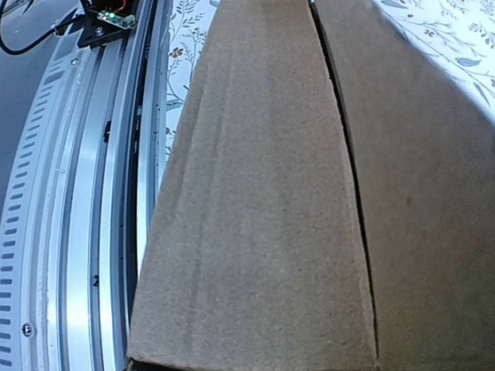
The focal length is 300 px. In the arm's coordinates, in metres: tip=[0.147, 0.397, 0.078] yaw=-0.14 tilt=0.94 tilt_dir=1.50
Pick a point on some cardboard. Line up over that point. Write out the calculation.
Cardboard: pixel (252, 295)
Spot straight below the gripper: (260, 327)
Gap right in the image ≈ 0.003 m
Gap up in the image ≈ 0.007 m
Image right, in the arm's axes = (cos(yaw), sin(yaw)) = (cos(-0.14), sin(-0.14)) = (0.990, -0.140)
Image up, in the arm's axes = (-sin(yaw), cos(yaw)) = (0.140, 0.990)
Move = gap right × image right + gap up × image up = 0.003 × (0.990, -0.140) + 0.007 × (0.140, 0.990) = (0.004, 0.007) m
Goal = tip + move = (0.147, 0.397) + (0.004, 0.007) = (0.151, 0.404) m
Length of the move = √(0.004² + 0.007²) = 0.008 m
Lined up before the move (within 0.02 m)? 0.008 < 0.02, so yes
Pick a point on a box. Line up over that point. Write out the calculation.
Box: pixel (346, 232)
Spot straight below the gripper: (260, 327)
Gap right in the image ≈ 0.024 m
Gap up in the image ≈ 0.021 m
Image right, in the arm's axes = (cos(yaw), sin(yaw)) = (cos(-0.14), sin(-0.14)) = (0.990, -0.140)
Image up, in the arm's axes = (-sin(yaw), cos(yaw)) = (0.140, 0.990)
Move = gap right × image right + gap up × image up = 0.024 × (0.990, -0.140) + 0.021 × (0.140, 0.990) = (0.027, 0.017) m
Goal = tip + move = (0.147, 0.397) + (0.027, 0.017) = (0.174, 0.414) m
Length of the move = √(0.027² + 0.017²) = 0.032 m
Lined up before the move (within 0.02 m)? 0.032 ≥ 0.02, so no
